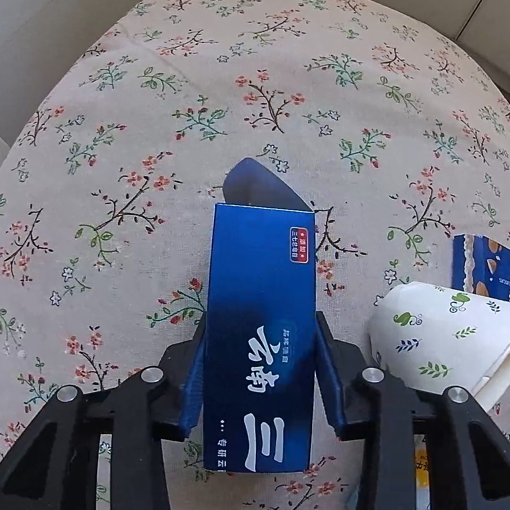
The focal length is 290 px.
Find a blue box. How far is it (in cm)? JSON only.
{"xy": [260, 331], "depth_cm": 10.1}
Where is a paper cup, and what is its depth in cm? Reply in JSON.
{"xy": [438, 338], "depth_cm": 10.9}
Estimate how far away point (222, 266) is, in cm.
10.5
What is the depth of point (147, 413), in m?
0.062
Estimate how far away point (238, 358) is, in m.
0.097
